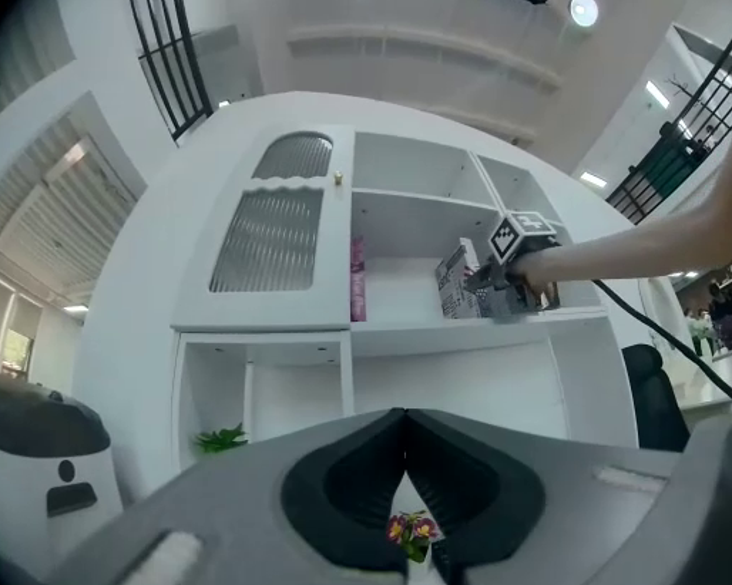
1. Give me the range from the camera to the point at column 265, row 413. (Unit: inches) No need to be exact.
20
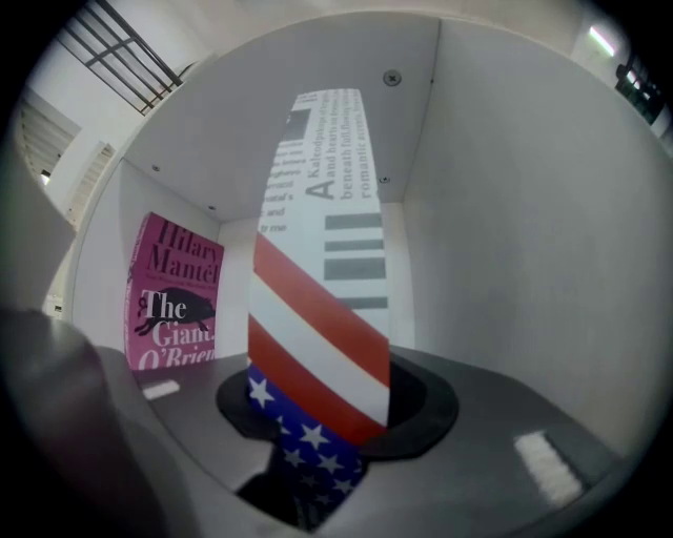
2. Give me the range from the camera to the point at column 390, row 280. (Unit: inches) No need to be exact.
9
